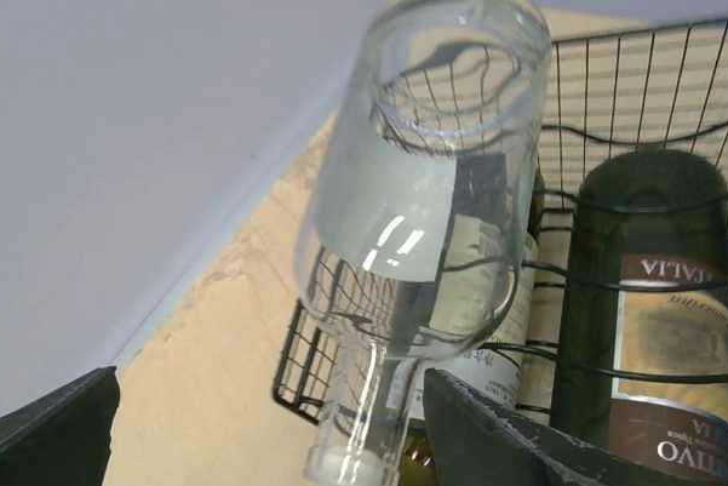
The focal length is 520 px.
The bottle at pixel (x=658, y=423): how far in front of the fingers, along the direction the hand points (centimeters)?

Looks like 2.3 cm.

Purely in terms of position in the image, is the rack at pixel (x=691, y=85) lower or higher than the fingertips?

In the image, the rack at pixel (x=691, y=85) appears higher than the fingertips.

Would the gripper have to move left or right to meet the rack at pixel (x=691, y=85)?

Confirmed: right.

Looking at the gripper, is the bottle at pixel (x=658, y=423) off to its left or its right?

right

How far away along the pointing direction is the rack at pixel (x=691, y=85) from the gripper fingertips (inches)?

I'd say 10.7 in.

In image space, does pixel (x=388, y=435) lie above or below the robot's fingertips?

Pixel (x=388, y=435) appears below the robot's fingertips in the picture.

